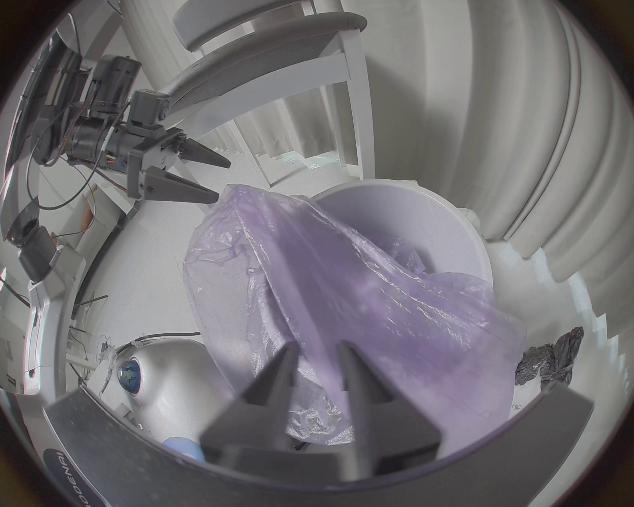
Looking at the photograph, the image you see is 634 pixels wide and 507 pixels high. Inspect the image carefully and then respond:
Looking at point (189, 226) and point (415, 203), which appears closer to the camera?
point (415, 203)

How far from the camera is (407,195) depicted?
0.609 feet

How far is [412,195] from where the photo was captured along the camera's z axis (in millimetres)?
181

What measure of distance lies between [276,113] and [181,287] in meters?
0.798

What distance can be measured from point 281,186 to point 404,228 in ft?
1.898

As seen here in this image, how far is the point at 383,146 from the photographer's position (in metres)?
0.420

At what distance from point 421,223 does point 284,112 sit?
0.676 meters

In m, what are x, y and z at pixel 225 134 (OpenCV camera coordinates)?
(-0.667, -0.870, 0.991)

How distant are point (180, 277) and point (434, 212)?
79.3 cm

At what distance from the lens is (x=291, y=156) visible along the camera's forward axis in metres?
0.795

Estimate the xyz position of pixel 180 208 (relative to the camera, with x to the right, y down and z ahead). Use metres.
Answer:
(-0.866, -0.288, 0.884)

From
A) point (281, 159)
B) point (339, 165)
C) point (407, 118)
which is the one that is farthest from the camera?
point (281, 159)

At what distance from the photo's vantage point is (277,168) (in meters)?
0.765

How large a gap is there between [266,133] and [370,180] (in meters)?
0.762

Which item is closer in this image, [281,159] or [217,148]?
[281,159]

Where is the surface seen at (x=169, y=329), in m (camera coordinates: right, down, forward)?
(-0.521, 0.266, 0.452)

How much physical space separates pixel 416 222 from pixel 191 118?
336 mm

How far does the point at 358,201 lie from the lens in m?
0.224

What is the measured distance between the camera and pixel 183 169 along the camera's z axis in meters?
0.250

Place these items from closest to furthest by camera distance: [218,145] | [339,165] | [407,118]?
1. [407,118]
2. [339,165]
3. [218,145]

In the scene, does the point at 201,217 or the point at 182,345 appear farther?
the point at 201,217

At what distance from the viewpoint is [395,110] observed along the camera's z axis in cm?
32.0

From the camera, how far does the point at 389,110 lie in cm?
32.5
